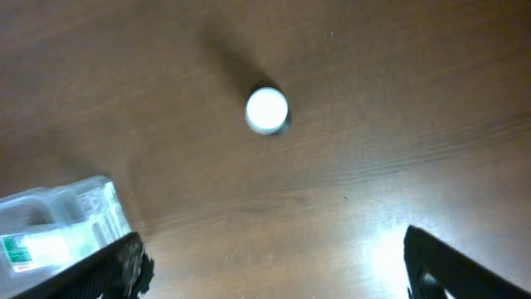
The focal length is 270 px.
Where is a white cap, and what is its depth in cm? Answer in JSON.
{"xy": [266, 109], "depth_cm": 19.5}
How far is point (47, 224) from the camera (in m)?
0.339
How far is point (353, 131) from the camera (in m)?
0.301
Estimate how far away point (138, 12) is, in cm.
29.8
